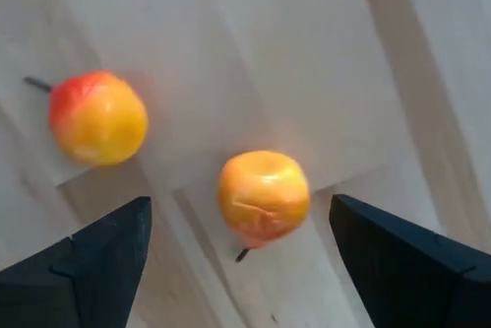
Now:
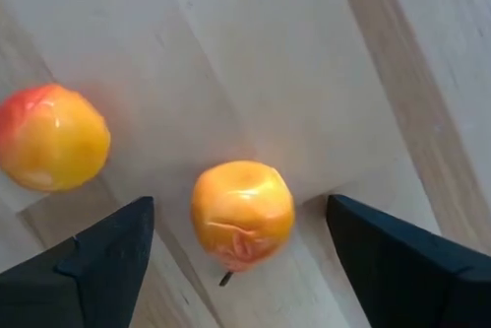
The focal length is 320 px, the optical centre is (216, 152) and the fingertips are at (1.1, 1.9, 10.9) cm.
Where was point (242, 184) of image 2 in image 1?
[265, 171]
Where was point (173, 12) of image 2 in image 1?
[213, 11]
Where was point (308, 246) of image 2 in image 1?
[318, 230]
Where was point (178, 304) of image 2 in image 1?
[196, 279]
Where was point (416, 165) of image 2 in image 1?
[422, 164]
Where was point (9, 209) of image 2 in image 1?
[51, 182]
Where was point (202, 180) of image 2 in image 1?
[229, 166]
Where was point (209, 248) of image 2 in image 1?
[232, 225]
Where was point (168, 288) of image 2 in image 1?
[188, 263]
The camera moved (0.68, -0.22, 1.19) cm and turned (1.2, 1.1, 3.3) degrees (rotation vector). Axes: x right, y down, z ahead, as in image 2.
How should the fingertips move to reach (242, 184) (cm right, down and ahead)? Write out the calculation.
Match in image 1: (265, 171)
Lens distortion: small
With the camera's turn undone = (265, 171) rotated by (-1.2, -1.1, -3.3) degrees = (260, 175)
Disparity in x = 260 - 242 = 18 px
Pixels from centre = 260 - 216 = 44 px
Depth = (focal length · move right - pixels from centre · move ahead) / disparity = (320 · 0.68 - 44 · 1.19) / 18 = (217.6 - 52.36) / 18 = 165.24 / 18 = 9.2 cm
Right of the camera = (x - centre x) · depth / focal length = (242 - 216) · 9.2 / 320 = 0.7 cm
Down from the camera = (y - centre y) · depth / focal length = (184 - 152) · 9.2 / 320 = 0.9 cm
From the fingertips = (right, down, depth) - fingertips = (0.7, 0.9, 9.2) - (1.1, 1.9, 10.9) = (-0.4, -1.0, -1.7) cm
Is that point where the fingertips would close? maybe
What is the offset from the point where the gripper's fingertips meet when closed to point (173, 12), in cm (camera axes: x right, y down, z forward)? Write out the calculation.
Match in image 1: (213, 11)
Lens distortion: small
With the camera's turn undone = (213, 11) rotated by (-1.2, -1.1, -3.3) degrees = (199, 19)
Disparity in x = 199 - 173 = 26 px
Pixels from centre = 199 - 216 = -17 px
Depth = (focal length · move right - pixels from centre · move ahead) / disparity = (320 · 0.68 - (-17) · 1.19) / 26 = (217.6 - (-20.23)) / 26 = 237.83 / 26 = 9.1 cm
Right of the camera = (x - centre x) · depth / focal length = (173 - 216) · 9.1 / 320 = -1.2 cm
Down from the camera = (y - centre y) · depth / focal length = (12 - 152) · 9.1 / 320 = -4.0 cm
From the fingertips = (right, down, depth) - fingertips = (-1.2, -4.0, 9.1) - (1.1, 1.9, 10.9) = (-2.3, -5.9, -1.8) cm
Is that point where the fingertips would close? no
